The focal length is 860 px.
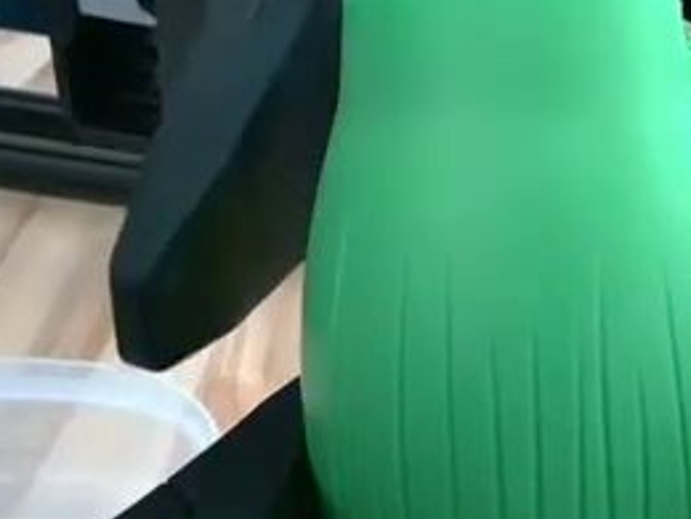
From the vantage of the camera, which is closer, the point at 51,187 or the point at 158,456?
the point at 158,456

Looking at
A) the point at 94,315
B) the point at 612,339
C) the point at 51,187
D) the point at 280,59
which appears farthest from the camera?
the point at 51,187

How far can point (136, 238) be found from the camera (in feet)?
0.27

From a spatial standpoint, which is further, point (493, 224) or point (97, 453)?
point (97, 453)

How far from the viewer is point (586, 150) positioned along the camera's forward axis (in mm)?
68

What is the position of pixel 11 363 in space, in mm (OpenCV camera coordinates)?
(-112, 35, 311)

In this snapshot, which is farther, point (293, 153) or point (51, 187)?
point (51, 187)

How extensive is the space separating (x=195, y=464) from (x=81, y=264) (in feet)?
1.21

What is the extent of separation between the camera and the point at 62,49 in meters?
0.15

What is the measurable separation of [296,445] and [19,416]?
0.26m

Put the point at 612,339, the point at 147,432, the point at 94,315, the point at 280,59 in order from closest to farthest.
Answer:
1. the point at 612,339
2. the point at 280,59
3. the point at 147,432
4. the point at 94,315

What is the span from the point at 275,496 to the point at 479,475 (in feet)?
0.06

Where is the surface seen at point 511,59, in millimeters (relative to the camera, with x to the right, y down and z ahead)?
(13, -16, 68)

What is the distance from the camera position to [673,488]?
6.8 centimetres

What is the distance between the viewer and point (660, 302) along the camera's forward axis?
0.219 ft

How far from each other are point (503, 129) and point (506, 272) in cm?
1.1

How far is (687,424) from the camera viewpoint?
2.66 inches

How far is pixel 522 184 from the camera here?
2.69 inches

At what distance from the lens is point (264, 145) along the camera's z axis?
0.298 ft

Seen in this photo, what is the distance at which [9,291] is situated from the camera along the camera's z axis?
1.359ft

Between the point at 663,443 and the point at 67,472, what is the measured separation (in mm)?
294

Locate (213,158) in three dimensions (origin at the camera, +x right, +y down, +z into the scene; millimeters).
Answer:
(-12, -10, 86)
